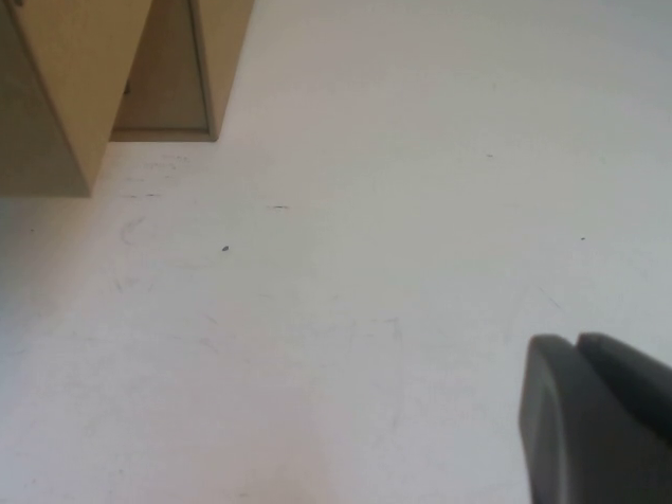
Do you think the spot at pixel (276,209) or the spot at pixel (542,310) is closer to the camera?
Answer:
Pretty sure it's the spot at pixel (542,310).
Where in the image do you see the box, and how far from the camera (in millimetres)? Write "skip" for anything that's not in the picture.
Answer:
(60,92), 193 mm
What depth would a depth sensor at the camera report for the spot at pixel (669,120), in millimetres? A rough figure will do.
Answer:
The depth is 452 mm.
